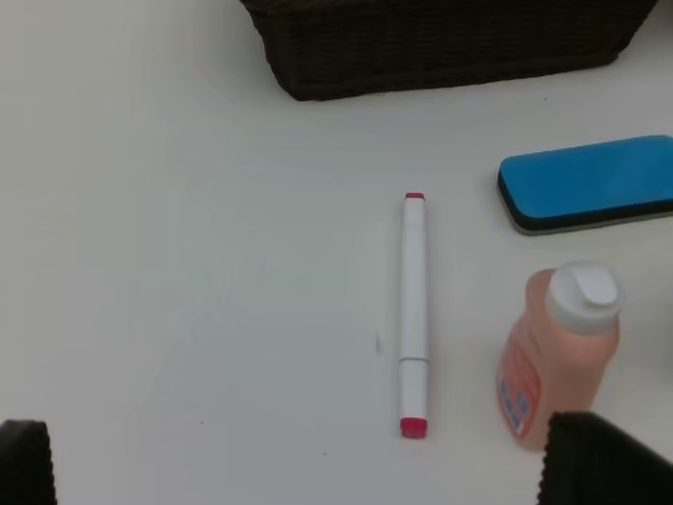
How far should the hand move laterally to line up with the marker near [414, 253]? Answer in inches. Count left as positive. -3.1
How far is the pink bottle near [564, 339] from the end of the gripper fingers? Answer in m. 0.210
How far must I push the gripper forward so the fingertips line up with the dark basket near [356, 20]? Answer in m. 0.373
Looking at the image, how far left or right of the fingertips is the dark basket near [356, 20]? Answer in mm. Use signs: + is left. -48
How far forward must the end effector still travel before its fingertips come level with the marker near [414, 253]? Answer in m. 0.297
